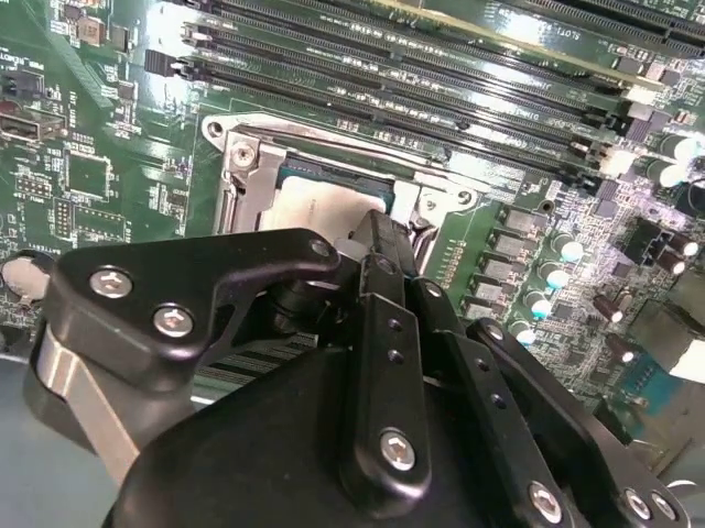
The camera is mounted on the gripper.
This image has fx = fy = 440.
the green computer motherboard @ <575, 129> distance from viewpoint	15cm
